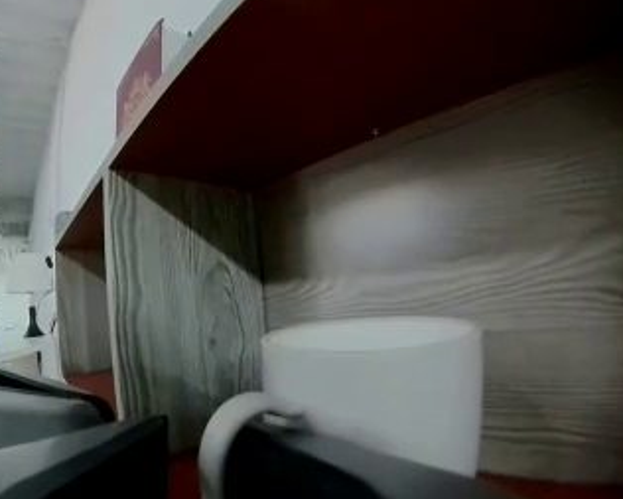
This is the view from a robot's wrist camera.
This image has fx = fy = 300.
The vector from the spot at pixel (77,407) to the cup @ (375,381) has a length of 0.106 m.
The z-distance from the camera to the cup @ (375,381) is 0.092 m.
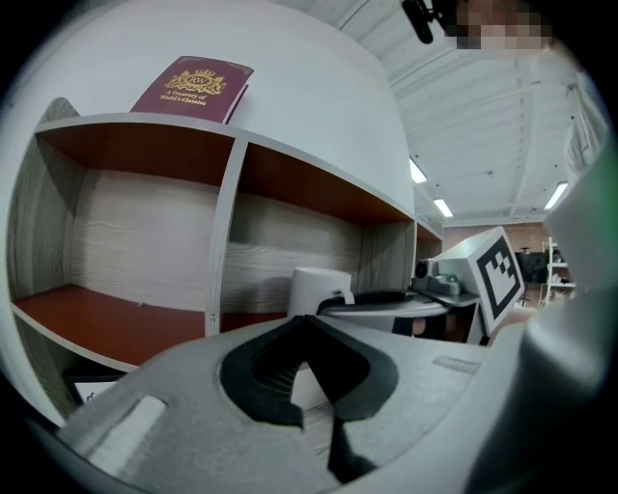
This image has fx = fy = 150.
The vector from the cup @ (319,289) to the spot at pixel (290,125) has a length of 0.326 m.
The z-distance from the camera to the cup @ (319,289) is 0.171 m.
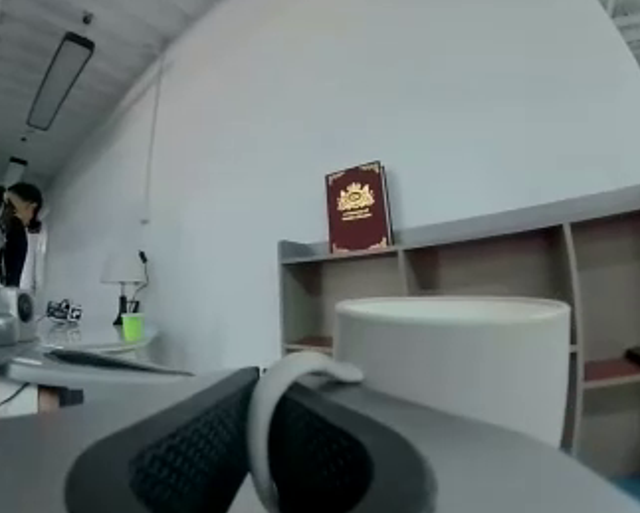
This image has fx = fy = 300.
The vector from the handle @ (258,430) to the spot at pixel (325,177) has a length of 0.754 m.
The z-distance from the camera to the handle @ (258,430) is 0.096 m.
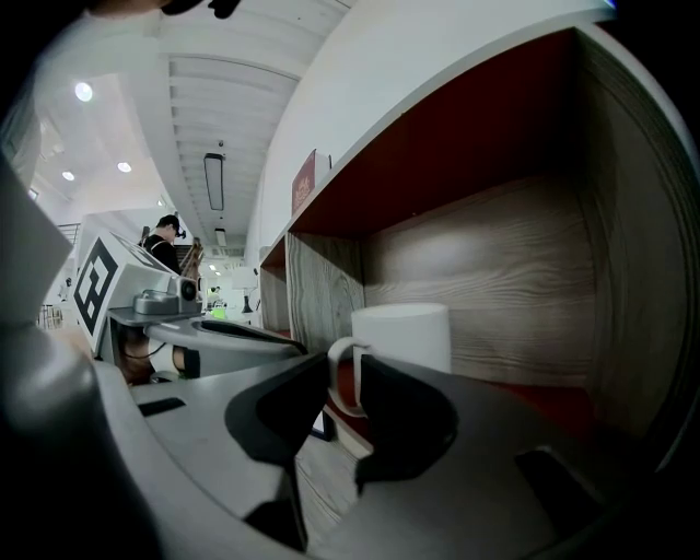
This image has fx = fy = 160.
The vector from the cup @ (405,336) to the spot at pixel (501,242) has a length of 0.133 m.
The z-distance from the camera to the cup @ (405,336) is 0.112 m.
